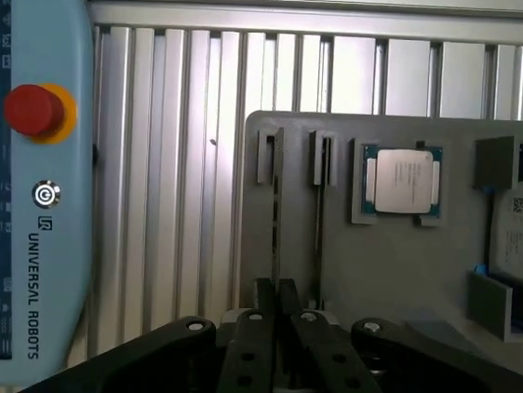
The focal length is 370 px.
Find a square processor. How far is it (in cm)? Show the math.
Pixel: (401, 178)
Edge pixels: (363, 179), (439, 181)
Span in the image = sqrt((439 - 363)^2 + (181 - 179)^2) = 76 px
Actual span ≈ 5.2 cm
Distance from the camera = focal length * actual span / span in the image = 370 * 5.2 / 76 = 25.3 cm
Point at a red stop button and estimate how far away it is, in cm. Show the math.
Pixel: (33, 111)
Edge pixels: (33, 85), (33, 136)
Span in the image = 136 - 85 = 51 px
Actual span ≈ 2.9 cm
Distance from the camera = focal length * actual span / span in the image = 370 * 2.9 / 51 = 21.0 cm
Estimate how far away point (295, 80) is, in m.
0.265
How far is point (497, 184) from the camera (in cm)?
23.1
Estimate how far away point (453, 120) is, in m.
0.255
